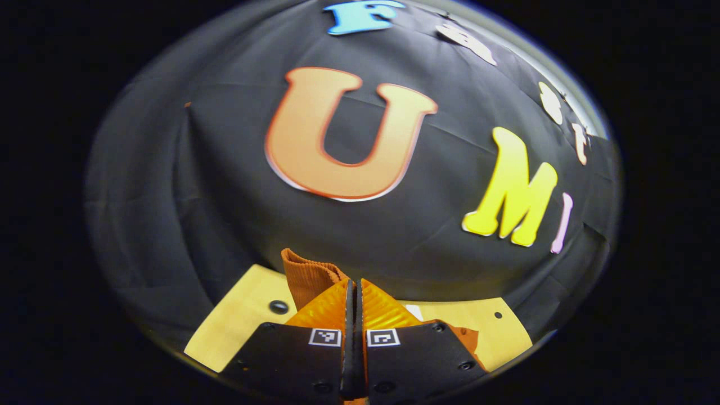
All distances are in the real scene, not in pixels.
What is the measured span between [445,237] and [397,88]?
1.223 ft

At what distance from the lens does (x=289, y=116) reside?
29.3 centimetres

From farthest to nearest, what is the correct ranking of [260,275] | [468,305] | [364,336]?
[468,305], [260,275], [364,336]

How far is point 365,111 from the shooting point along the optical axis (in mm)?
295

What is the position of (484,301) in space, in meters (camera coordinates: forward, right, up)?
(0.521, 0.532, -0.455)

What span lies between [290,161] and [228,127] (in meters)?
0.195

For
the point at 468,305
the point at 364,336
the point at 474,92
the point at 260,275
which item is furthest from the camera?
the point at 468,305

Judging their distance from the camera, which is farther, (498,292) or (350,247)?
(498,292)

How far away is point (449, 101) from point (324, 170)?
313mm

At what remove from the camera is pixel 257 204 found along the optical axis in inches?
13.56

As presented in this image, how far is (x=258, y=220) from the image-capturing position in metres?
0.362

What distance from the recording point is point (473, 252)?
0.380 m

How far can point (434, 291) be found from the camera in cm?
44.2

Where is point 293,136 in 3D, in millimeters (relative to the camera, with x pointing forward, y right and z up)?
(304, -125, 152)

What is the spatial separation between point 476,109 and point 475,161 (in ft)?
0.460

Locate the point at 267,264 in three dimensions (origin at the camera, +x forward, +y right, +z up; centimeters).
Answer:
(43.8, -25.8, -18.6)

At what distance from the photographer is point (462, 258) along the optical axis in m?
0.385

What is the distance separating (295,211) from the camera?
0.346 meters

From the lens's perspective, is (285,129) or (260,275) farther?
(260,275)

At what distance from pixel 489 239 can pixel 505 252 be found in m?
0.108

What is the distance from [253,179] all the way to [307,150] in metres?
0.136

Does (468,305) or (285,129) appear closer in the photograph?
(285,129)

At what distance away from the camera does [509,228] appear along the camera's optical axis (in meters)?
0.356
